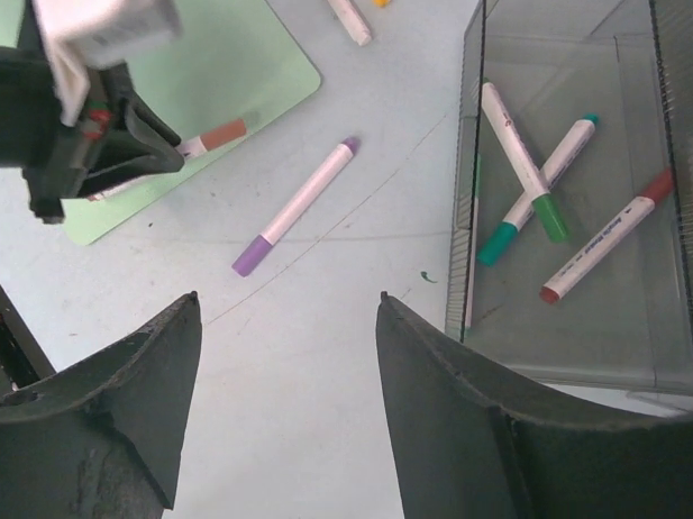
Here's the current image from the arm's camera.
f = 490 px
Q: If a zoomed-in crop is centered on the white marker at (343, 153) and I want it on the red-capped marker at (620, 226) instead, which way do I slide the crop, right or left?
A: Right
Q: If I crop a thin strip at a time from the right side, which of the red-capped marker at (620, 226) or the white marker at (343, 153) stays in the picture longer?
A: The white marker
